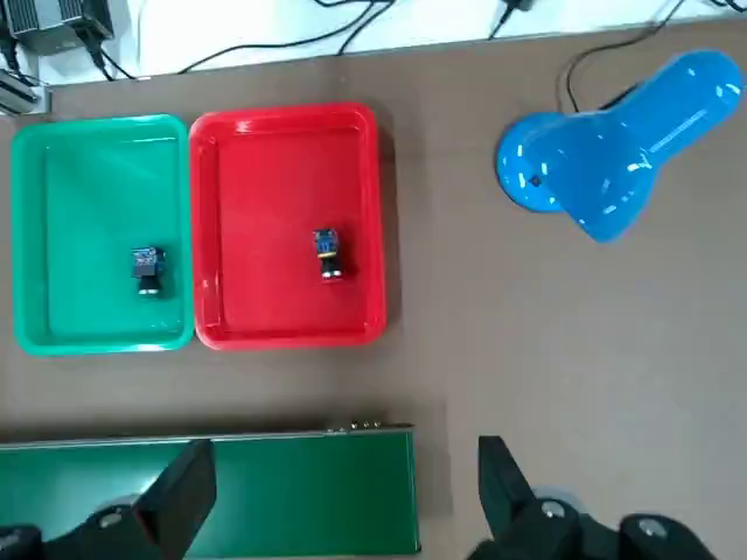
What's the minimum gripper opening that fits around the red tray at <280, 151>? Measure in meters. Use a full sentence.

Width-wise, the red tray at <280, 151> comes in at 0.263 m.

What is the direct line distance between the green tray at <69, 151> and the red tray at <280, 151>? Measure in meters. Use a full sentence.

The direct distance between the green tray at <69, 151> and the red tray at <280, 151> works out to 0.321 m.

